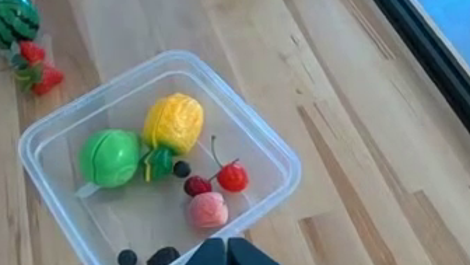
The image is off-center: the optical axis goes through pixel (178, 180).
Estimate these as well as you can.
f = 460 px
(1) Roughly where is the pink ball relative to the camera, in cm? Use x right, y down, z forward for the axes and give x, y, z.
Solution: (1.9, 2.5, 37.4)
